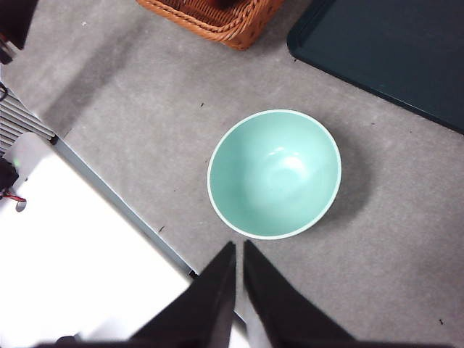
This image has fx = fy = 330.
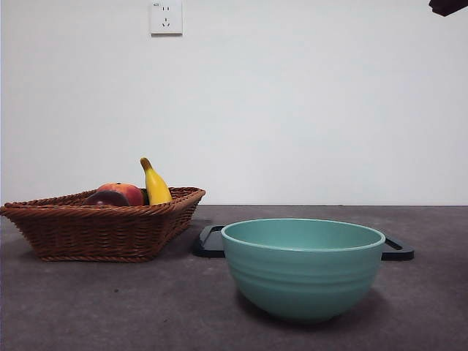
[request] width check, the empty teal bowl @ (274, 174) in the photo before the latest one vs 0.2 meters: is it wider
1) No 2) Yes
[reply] 1)
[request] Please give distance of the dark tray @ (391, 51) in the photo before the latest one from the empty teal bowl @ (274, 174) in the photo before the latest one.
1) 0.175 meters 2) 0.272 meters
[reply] 1)
